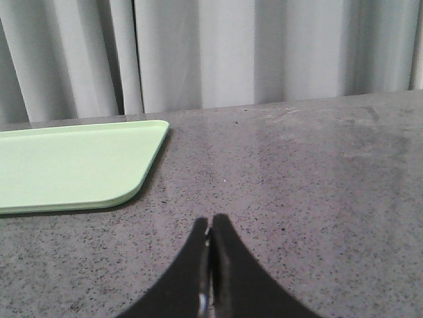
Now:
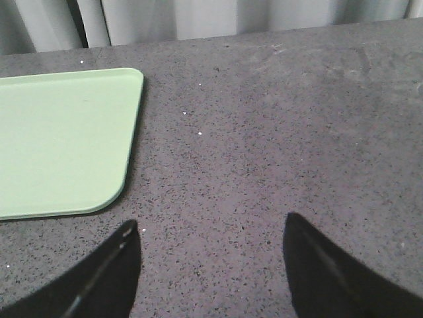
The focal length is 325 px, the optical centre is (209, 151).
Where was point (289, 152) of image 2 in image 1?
[304, 169]
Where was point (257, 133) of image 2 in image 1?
[272, 157]
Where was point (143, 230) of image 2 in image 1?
[154, 221]
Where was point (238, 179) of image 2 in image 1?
[252, 186]
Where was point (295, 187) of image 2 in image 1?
[310, 190]
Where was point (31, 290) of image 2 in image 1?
[32, 265]
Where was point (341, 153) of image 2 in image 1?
[356, 168]
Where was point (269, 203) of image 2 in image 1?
[284, 202]
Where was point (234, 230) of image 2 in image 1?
[246, 221]
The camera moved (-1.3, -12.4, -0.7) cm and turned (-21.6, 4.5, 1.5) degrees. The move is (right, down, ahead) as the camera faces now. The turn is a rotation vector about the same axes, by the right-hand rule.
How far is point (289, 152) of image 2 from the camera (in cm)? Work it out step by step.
In image 1: (304, 169)
Lens distortion: small
Without the rotation = (304, 169) rotated by (21.6, -4.5, -1.5) degrees = (280, 41)
Shift in y = 41 − 152 = -111 px
Pixels from centre = 41 − 151 = -110 px
Depth = (focal length × move down − pixels from centre × move ahead) ÷ shift = (325 × (-12.4) − (-110) × (-0.7)) ÷ (-111) = (-4030 − 77) ÷ (-111) = -4107 ÷ (-111) = 37.0 cm
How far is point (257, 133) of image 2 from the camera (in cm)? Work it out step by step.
In image 1: (272, 157)
Lens distortion: small
Without the rotation = (272, 157) rotated by (21.6, -4.5, -1.5) degrees = (247, 28)
Shift in y = 28 − 133 = -105 px
Pixels from centre = 28 − 151 = -123 px
Depth = (focal length × move down − pixels from centre × move ahead) ÷ shift = (325 × (-12.4) − (-123) × (-0.7)) ÷ (-105) = (-4030 − 86.1) ÷ (-105) = -4116.1 ÷ (-105) = 39.2 cm
